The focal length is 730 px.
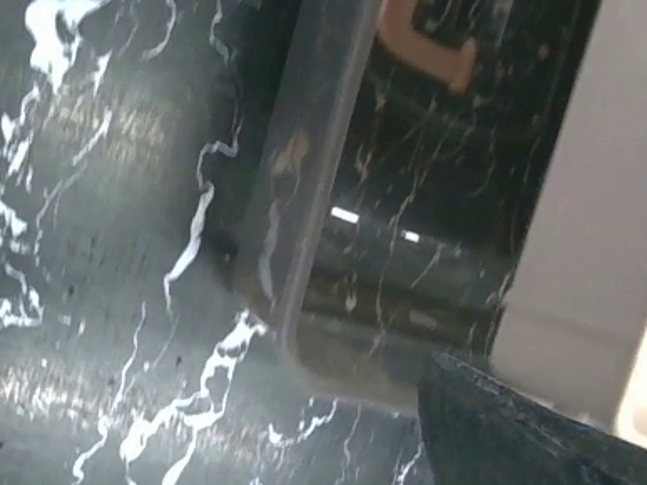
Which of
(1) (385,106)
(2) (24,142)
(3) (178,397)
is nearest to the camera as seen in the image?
(2) (24,142)

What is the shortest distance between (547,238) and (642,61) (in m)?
0.044

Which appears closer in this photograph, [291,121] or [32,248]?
[32,248]

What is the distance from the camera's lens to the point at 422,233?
1.310 ft

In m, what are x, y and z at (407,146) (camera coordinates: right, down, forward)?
(0.041, -0.049, 0.389)

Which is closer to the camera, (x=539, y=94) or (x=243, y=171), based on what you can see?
(x=243, y=171)

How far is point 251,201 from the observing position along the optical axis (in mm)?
354

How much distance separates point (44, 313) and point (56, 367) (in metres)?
0.026

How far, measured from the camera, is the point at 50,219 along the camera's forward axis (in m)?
0.313

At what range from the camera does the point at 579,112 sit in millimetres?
187

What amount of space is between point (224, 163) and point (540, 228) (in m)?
0.191

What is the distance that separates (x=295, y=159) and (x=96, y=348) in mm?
133

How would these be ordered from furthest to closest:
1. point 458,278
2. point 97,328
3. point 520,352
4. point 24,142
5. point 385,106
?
point 458,278
point 385,106
point 97,328
point 24,142
point 520,352

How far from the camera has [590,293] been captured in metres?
0.166

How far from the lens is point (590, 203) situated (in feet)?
0.571

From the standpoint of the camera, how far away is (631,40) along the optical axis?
0.580 feet

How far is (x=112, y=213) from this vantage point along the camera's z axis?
1.067 ft

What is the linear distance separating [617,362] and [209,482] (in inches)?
10.20

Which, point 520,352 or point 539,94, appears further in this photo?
point 539,94

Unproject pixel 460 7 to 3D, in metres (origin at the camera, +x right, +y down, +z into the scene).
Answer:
(0.068, -0.120, 0.390)

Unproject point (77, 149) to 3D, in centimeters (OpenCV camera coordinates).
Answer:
(-11.1, -4.2, 31.5)

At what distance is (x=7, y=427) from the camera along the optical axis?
314 millimetres

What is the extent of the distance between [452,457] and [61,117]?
9.65 inches
